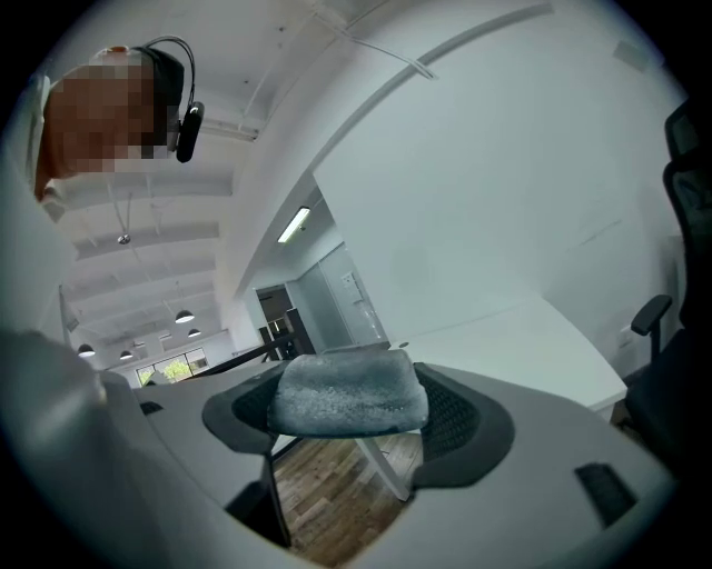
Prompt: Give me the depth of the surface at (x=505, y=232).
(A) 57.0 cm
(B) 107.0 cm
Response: A

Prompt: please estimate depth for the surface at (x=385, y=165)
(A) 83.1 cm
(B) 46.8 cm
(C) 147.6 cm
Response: A

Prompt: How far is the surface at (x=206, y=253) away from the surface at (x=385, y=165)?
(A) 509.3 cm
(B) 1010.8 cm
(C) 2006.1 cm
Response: A

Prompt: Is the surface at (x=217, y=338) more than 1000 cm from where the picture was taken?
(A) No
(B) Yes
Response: A

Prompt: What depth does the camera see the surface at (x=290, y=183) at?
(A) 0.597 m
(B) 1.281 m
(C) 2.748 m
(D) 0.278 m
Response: B

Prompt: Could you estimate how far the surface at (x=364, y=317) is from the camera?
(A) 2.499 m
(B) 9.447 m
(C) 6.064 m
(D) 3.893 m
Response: D

